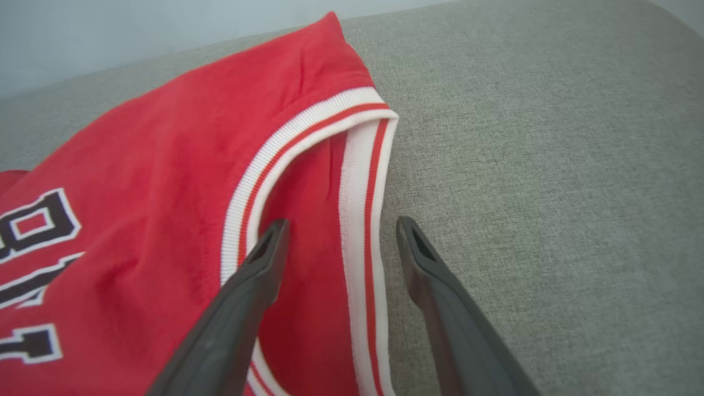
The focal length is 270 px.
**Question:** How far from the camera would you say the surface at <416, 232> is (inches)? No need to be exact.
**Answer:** Looks like 4 inches.

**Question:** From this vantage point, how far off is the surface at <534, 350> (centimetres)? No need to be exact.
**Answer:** I'd say 10 centimetres.

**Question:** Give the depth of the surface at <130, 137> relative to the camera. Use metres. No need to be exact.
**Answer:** Approximately 0.12 metres.

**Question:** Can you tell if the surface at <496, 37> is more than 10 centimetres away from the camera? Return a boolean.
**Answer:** true

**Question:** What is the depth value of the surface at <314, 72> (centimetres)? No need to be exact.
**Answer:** It's roughly 12 centimetres from the lens.

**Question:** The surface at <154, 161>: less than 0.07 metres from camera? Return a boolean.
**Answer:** false

